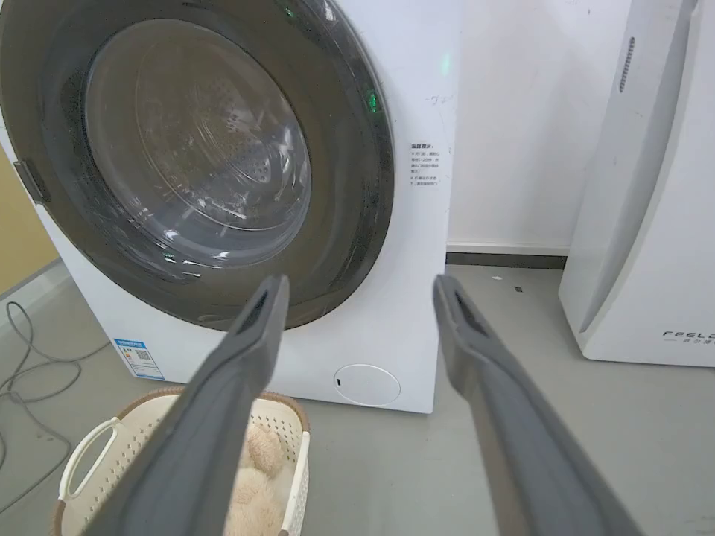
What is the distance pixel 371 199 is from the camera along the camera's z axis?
386mm

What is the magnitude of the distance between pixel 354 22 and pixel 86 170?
1.322 ft

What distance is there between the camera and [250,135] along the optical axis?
46.7cm

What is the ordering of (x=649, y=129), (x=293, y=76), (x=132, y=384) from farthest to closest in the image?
(x=132, y=384), (x=649, y=129), (x=293, y=76)

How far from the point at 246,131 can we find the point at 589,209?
64.7cm

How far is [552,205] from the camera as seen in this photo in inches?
35.80

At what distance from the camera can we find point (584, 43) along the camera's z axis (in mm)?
719

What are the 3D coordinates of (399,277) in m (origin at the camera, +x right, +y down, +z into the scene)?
(0.056, 0.012, 0.485)

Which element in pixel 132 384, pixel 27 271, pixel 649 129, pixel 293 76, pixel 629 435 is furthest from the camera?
pixel 27 271

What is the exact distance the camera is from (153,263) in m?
0.531

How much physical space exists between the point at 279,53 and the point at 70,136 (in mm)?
318

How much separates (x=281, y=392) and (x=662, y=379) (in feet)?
2.382

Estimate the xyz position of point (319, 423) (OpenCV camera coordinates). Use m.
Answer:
(-0.068, 0.284, 0.666)

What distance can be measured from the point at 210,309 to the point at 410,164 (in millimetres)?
349

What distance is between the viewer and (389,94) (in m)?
0.363

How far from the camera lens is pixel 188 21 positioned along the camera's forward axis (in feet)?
1.152

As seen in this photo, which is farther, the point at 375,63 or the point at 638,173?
the point at 638,173

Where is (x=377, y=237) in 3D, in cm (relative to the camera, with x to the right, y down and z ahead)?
(2.2, -3.4, 40.7)

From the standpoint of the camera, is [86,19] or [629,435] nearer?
[86,19]

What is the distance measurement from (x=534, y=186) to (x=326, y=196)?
0.685 meters

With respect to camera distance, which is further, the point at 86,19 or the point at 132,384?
the point at 132,384

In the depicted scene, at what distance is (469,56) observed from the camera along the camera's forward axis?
0.769m

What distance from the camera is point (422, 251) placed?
456 mm
